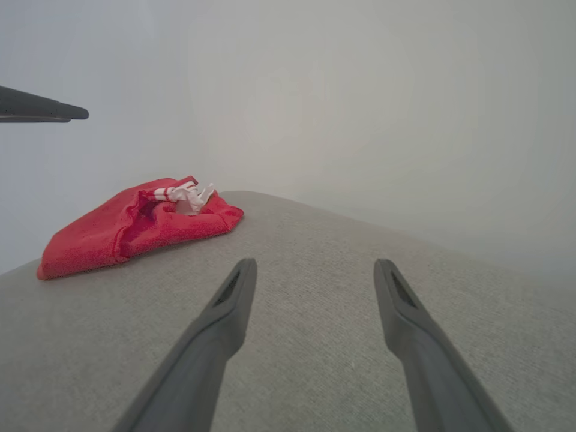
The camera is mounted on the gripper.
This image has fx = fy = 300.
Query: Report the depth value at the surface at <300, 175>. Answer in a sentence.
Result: It's roughly 683 mm from the lens.
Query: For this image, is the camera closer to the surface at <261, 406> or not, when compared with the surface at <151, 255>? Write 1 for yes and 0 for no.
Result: 1
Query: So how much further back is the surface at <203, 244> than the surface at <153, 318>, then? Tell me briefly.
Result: Something like 108 mm.
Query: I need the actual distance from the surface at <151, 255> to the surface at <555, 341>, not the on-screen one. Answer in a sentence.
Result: The distance is about 379 mm.
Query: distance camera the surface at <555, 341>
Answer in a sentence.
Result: That's 159 mm.
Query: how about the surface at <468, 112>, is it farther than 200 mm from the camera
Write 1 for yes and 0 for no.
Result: 1
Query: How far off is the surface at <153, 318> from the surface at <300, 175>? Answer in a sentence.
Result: It comes to 492 mm.
